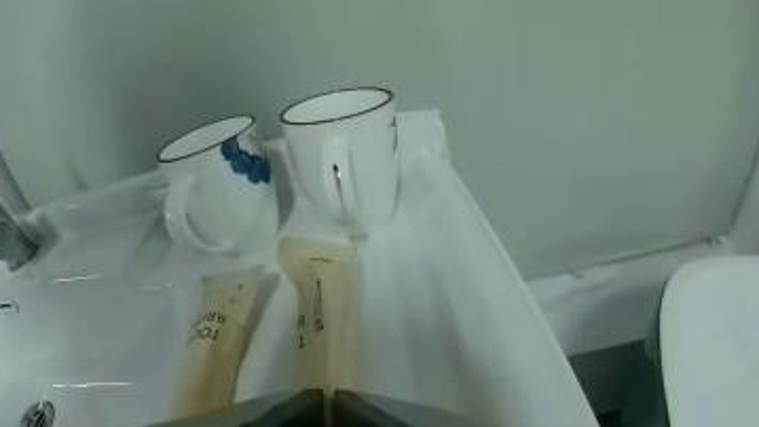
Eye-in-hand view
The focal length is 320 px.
Is the cup at (337, 134) more than 30 millimetres in width?
a) No
b) Yes
b
Work out how far the cup at (337, 134) is from the camera's viewpoint.
a) 301 millimetres
b) 183 millimetres
c) 495 millimetres
d) 814 millimetres
b
